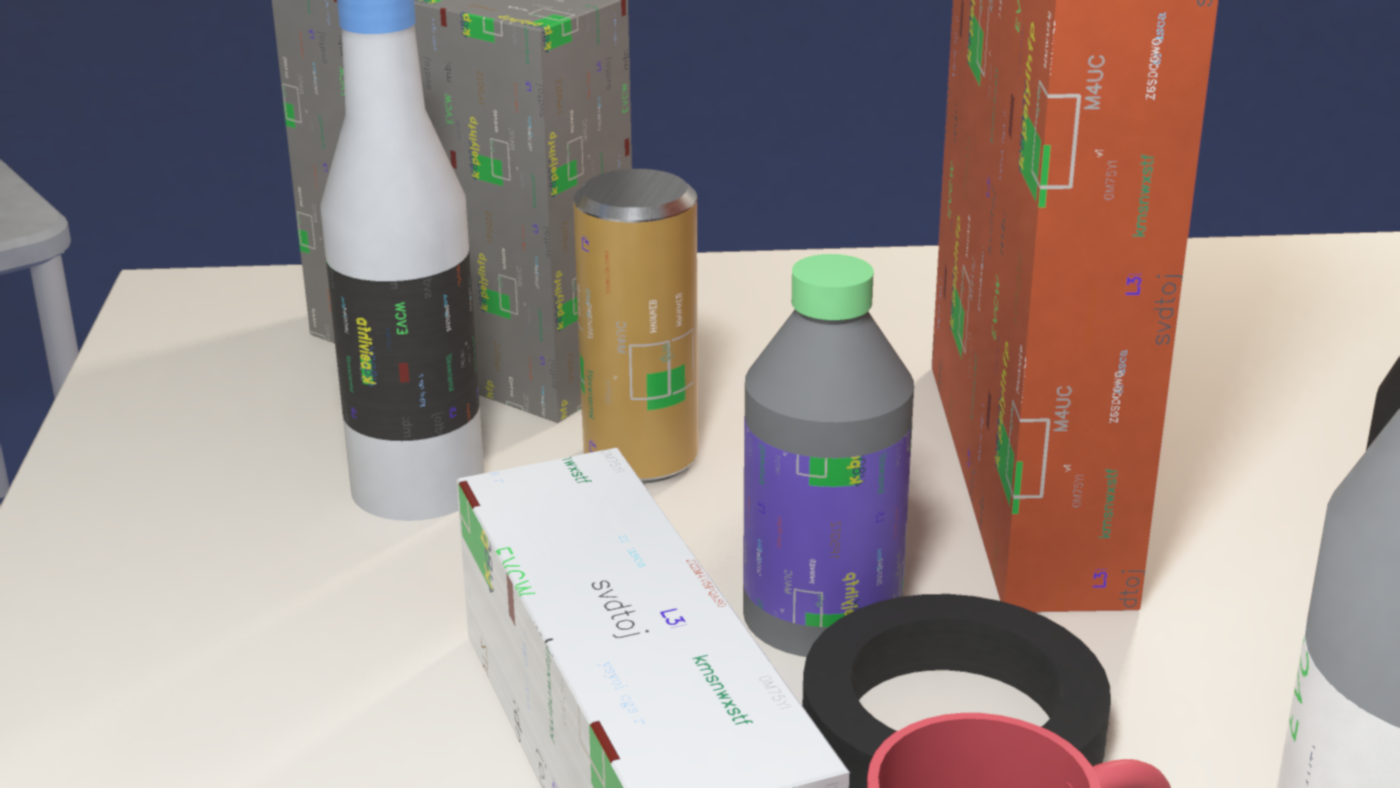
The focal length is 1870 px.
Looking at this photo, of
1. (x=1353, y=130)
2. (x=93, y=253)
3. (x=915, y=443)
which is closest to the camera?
(x=915, y=443)

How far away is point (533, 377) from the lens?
0.891 m

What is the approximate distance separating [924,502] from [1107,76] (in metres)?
0.244

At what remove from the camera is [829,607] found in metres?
0.715

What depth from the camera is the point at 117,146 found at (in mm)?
3163

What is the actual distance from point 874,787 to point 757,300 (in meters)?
0.503

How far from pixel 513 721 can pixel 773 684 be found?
134 mm

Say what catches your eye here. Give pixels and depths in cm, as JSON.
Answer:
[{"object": "can", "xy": [638, 319], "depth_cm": 80.2}]

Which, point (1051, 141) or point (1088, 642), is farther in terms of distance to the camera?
point (1088, 642)

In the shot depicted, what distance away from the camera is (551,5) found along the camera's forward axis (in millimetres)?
836

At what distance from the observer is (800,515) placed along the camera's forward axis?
698mm

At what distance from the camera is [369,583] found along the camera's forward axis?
0.774m

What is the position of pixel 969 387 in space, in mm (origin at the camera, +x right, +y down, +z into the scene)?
(119, -3, 827)

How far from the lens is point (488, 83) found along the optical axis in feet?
2.736

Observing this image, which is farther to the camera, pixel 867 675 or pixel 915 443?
pixel 915 443

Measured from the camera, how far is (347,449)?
0.822 m

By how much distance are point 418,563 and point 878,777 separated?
29.7 cm

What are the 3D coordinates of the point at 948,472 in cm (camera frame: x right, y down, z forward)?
(11.3, 3.6, 85.2)
